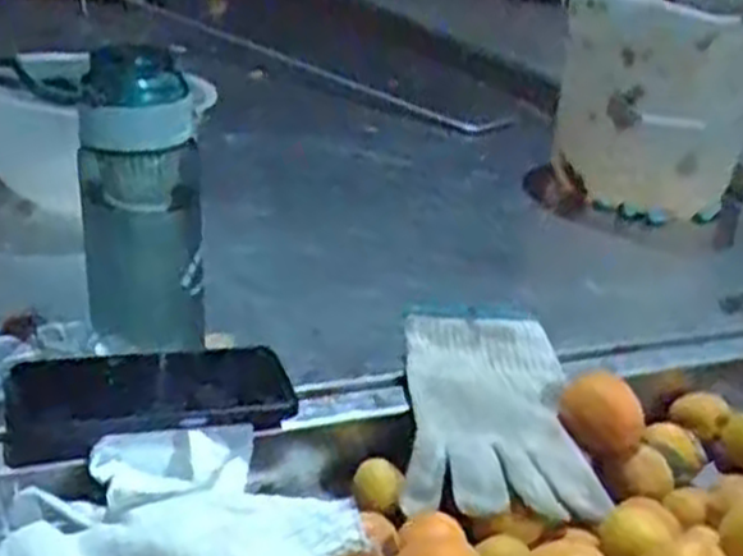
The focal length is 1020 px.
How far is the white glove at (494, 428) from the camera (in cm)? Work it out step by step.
Endpoints: (400, 504), (613, 504)
Physical size ≈ 14.0 cm
Size in the image = 613 - 400 = 213 px
Distance from the camera = focal length · physical size / size in the image = 1020 · 14.0 / 213 = 67.0 cm
